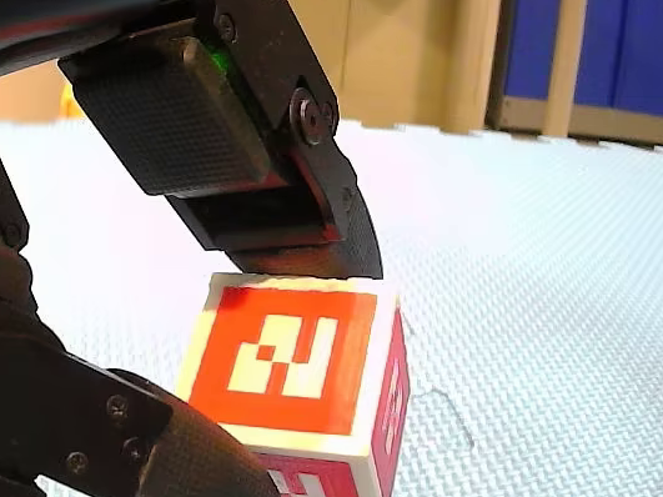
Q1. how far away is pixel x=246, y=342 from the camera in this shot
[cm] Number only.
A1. 13.8

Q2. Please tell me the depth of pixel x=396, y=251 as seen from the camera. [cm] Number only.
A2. 37.3

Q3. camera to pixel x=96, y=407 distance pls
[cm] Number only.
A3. 9.3

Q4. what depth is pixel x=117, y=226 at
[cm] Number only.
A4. 36.3

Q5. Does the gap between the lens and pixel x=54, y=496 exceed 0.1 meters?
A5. yep

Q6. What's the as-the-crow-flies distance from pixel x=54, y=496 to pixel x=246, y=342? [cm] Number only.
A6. 10.3

